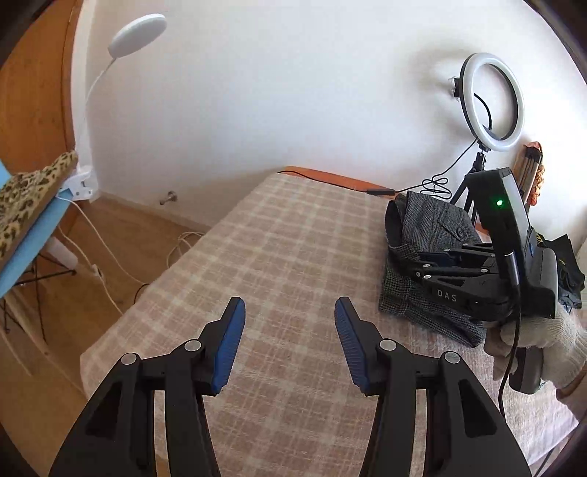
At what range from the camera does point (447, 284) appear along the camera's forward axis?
0.467 feet

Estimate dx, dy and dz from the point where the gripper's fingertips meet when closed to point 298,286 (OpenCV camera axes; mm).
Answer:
(11, 16, 132)

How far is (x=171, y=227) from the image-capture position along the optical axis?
902mm

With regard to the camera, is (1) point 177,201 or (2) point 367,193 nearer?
(2) point 367,193

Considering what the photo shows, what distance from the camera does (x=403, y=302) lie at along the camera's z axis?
0.731 feet

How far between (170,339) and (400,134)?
61.2 cm

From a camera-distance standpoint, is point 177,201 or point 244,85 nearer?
point 244,85

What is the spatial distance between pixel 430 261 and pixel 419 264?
21 mm

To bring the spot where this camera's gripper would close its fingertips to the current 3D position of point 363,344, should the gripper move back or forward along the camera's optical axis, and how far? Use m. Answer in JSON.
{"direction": "back", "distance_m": 0.053}

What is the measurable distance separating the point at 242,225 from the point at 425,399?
33.9 cm

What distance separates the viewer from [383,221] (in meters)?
0.40

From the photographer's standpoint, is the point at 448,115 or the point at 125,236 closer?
the point at 448,115

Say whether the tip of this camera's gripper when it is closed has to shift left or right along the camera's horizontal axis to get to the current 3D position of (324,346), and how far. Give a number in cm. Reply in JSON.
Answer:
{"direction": "right", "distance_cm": 3.5}

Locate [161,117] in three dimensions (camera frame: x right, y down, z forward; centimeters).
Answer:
(-46.8, -46.4, 63.9)

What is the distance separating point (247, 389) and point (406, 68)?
25.86 inches

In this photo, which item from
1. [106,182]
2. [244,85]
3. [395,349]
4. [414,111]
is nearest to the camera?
[395,349]

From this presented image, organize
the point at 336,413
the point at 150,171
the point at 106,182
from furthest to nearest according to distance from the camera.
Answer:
the point at 106,182, the point at 150,171, the point at 336,413

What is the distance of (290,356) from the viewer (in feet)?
0.63

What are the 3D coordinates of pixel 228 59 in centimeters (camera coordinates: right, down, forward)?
(-17.4, -52.6, 46.9)

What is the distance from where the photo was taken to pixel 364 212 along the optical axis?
0.42 meters

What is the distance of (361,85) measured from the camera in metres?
0.43

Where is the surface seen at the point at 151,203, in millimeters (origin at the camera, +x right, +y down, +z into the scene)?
(-652, -190, 918)

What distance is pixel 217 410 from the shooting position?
5.66 inches

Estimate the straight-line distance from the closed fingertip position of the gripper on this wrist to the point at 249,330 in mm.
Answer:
104

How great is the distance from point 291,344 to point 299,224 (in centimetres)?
21.0

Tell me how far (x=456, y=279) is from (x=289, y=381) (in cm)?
16.5

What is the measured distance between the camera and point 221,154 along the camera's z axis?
2.182ft
